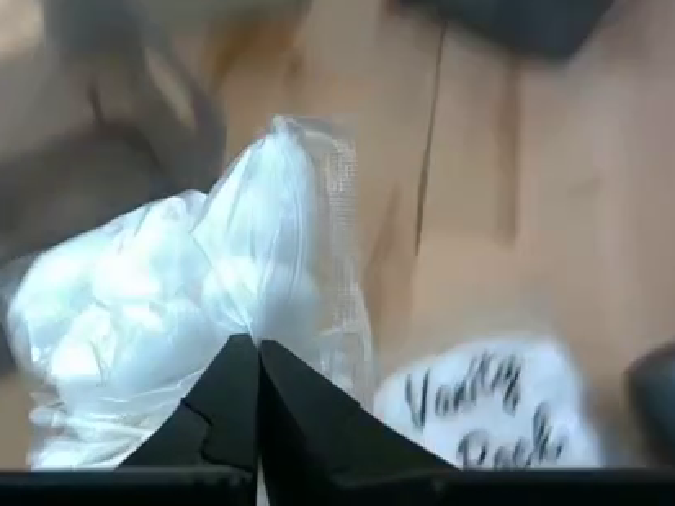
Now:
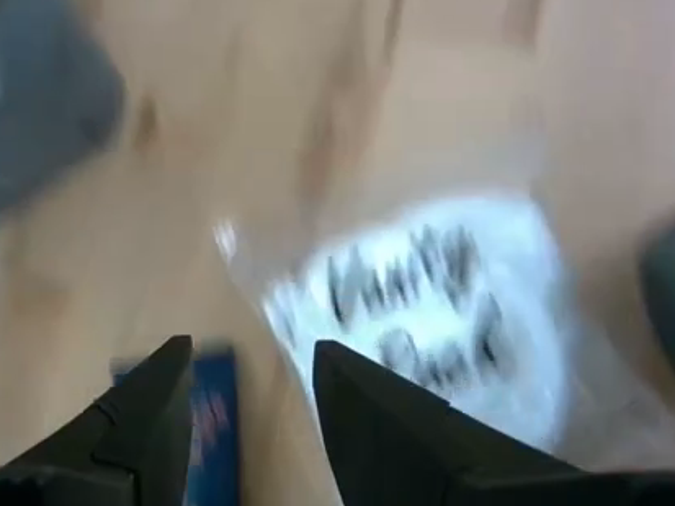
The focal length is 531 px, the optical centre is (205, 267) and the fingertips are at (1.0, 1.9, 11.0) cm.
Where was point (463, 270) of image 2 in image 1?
[516, 386]
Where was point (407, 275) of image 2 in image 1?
[470, 389]
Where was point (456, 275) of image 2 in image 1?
[511, 390]
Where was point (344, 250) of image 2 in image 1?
[418, 370]
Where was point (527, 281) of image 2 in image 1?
[563, 397]
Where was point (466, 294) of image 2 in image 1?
[520, 405]
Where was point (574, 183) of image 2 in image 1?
[569, 331]
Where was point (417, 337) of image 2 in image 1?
[488, 436]
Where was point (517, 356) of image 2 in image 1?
[562, 451]
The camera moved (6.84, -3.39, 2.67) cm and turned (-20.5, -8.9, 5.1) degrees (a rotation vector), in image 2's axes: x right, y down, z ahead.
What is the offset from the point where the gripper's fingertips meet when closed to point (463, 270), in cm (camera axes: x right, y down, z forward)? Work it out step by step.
Same point in image 1: (516, 386)
Lens distortion: small
Corrected for the turn = (516, 386) rotated by (20.5, 8.9, -5.1) degrees = (638, 161)
Shift in x = 638 − 463 = 175 px
Pixels from centre = 638 − 205 = 433 px
Depth = (focal length × move right − pixels from centre × move ahead) / shift = (531 × 6.84 − 433 × 2.67) / 175 = (3632.04 − 1156.11) / 175 = 2475.93 / 175 = 14.1 cm
Right of the camera = (x − centre x) × depth / focal length = (463 − 205) × 14.1 / 531 = 6.9 cm
Down from the camera = (y − centre y) × depth / focal length = (270 − 267) × 14.1 / 531 = 0.1 cm
Offset = (right, down, depth) − fingertips = (6.9, 0.1, 14.1) − (1.0, 1.9, 11.0) = (5.9, -1.8, 3.1) cm
Between the fingers? no
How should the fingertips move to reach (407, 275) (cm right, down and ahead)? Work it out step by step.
Same point in image 1: (470, 389)
Lens distortion: small
Corrected for the turn = (470, 389) rotated by (20.5, 8.9, -5.1) degrees = (582, 169)
Shift in x = 582 − 407 = 175 px
Pixels from centre = 582 − 205 = 377 px
Depth = (focal length × move right − pixels from centre × move ahead) / shift = (531 × 6.84 − 377 × 2.67) / 175 = (3632.04 − 1006.59) / 175 = 2625.45 / 175 = 15.0 cm
Right of the camera = (x − centre x) × depth / focal length = (407 − 205) × 15.0 / 531 = 5.7 cm
Down from the camera = (y − centre y) × depth / focal length = (275 − 267) × 15.0 / 531 = 0.2 cm
Offset = (right, down, depth) − fingertips = (5.7, 0.2, 15.0) − (1.0, 1.9, 11.0) = (4.7, -1.7, 4.0) cm
Between the fingers? no
